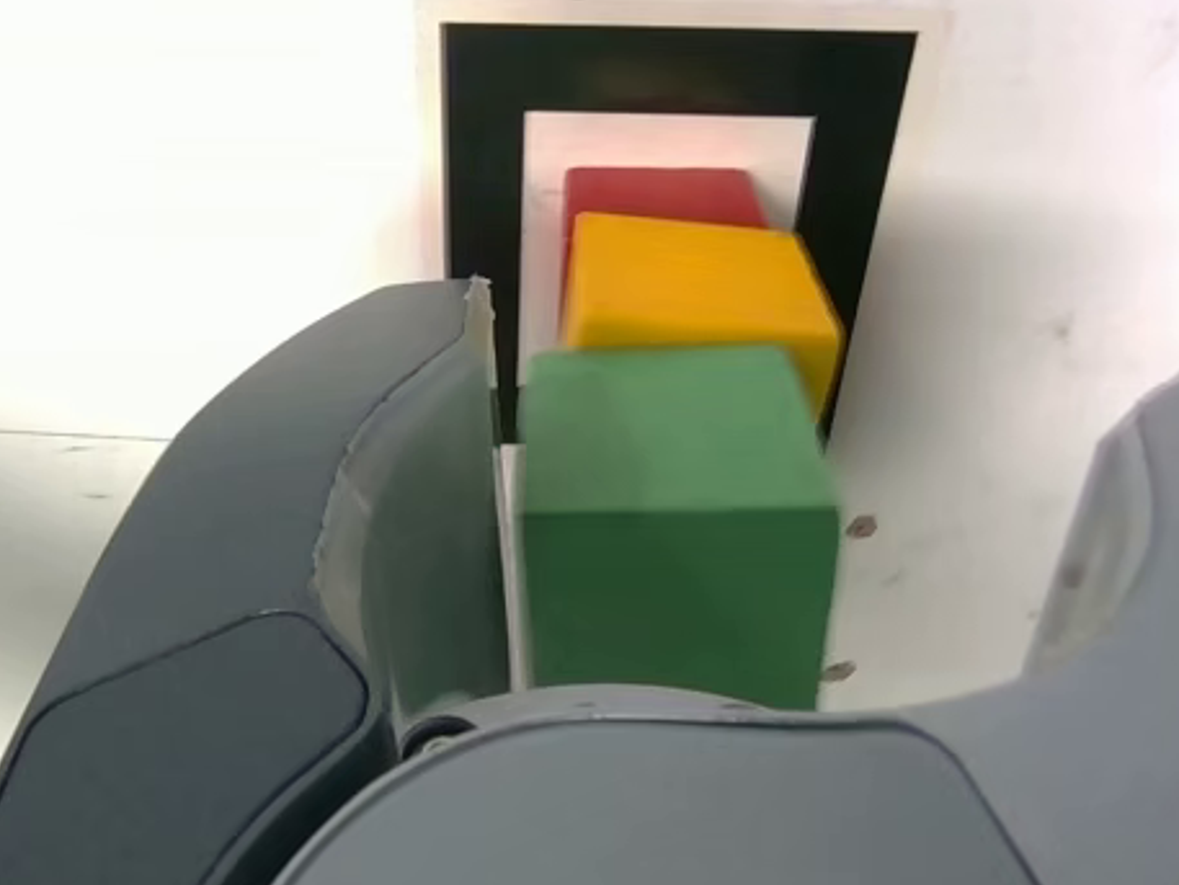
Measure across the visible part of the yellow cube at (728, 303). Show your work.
Real size ≈ 4.7 cm
Edges: (571, 260), (842, 334)
Size in pixels = sqrt((842 - 571)^2 + (334 - 260)^2) = 281 px
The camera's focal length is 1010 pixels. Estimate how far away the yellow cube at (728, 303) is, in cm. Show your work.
Distance = focal length * real size / size in pixels = 1010 * 4.7 / 281 = 16.9 cm
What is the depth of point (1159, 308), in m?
0.231
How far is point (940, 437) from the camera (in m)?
0.254
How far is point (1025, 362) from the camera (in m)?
0.241
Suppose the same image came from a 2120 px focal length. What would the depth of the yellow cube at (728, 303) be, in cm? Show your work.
Distance = focal length * real size / size in pixels = 2120 * 4.7 / 281 = 35.5 cm
